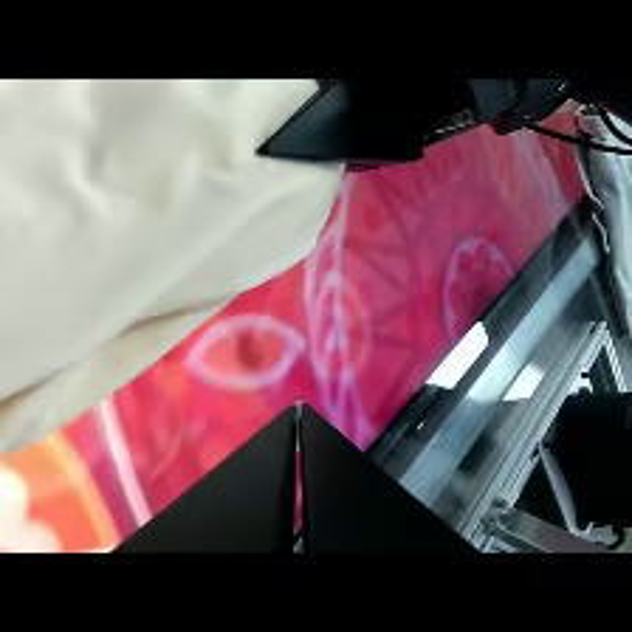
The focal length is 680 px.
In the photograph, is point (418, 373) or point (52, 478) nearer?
point (52, 478)

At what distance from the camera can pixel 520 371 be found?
0.694 m

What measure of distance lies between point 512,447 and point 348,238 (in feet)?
0.968

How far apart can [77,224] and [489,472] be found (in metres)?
0.469

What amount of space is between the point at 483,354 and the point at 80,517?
1.415ft

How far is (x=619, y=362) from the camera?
857mm

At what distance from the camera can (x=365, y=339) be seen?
526 millimetres

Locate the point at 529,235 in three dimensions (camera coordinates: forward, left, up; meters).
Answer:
(0.743, -0.257, 0.100)

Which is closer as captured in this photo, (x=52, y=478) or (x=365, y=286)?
(x=52, y=478)

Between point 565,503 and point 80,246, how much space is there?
58.7 centimetres

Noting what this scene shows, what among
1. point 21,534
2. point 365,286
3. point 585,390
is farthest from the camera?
point 585,390

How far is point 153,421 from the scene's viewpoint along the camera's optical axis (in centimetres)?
38.2

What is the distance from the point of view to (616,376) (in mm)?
846

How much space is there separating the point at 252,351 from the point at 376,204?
0.181 metres

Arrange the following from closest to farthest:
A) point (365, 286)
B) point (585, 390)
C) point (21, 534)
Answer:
point (21, 534)
point (365, 286)
point (585, 390)

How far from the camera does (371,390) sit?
0.529 m

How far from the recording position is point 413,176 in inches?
23.01

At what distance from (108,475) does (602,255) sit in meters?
0.734

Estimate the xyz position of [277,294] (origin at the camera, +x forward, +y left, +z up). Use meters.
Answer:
(0.460, 0.011, 0.022)

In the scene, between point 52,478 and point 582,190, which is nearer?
point 52,478

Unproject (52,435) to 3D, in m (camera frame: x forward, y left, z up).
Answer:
(0.337, 0.121, -0.054)

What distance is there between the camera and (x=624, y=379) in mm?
900

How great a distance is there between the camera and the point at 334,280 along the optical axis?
1.656ft
